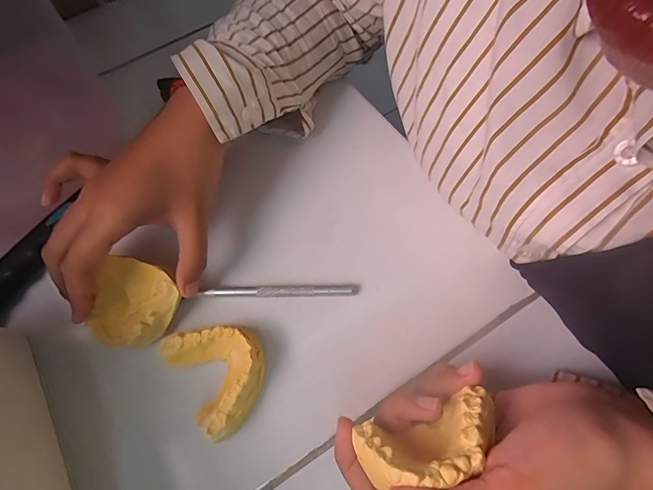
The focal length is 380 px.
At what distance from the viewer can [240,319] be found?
10.32 inches

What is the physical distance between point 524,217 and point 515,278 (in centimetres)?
8.7

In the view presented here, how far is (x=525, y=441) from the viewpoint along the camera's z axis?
0.151 m

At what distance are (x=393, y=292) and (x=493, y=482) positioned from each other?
135 mm

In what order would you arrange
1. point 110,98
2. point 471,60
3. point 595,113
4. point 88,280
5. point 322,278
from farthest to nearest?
point 110,98 → point 322,278 → point 88,280 → point 471,60 → point 595,113

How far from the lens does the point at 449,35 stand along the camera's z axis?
0.202 m

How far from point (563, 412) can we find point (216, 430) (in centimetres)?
17.5

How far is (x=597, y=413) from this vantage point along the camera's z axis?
0.521ft

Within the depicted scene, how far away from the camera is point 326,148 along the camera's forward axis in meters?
0.322

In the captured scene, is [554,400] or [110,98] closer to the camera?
[554,400]

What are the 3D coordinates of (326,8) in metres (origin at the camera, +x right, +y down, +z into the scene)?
(0.000, -0.189, 0.302)

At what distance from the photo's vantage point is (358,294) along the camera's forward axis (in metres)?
0.266

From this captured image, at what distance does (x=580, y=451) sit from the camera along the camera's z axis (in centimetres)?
14.1

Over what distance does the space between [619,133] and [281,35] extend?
21.9 centimetres

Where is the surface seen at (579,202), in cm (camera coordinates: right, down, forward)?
(11.3, -1.9, 16.9)

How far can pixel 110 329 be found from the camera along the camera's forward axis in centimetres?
24.9

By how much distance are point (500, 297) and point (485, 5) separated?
17.3cm

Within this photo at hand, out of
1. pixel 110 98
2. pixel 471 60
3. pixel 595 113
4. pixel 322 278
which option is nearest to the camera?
pixel 595 113

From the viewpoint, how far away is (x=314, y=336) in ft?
0.845

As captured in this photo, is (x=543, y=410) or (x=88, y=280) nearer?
(x=543, y=410)

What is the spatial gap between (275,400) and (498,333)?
15.1cm

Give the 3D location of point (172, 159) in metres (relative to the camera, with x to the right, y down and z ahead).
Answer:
(-0.092, -0.051, 0.228)
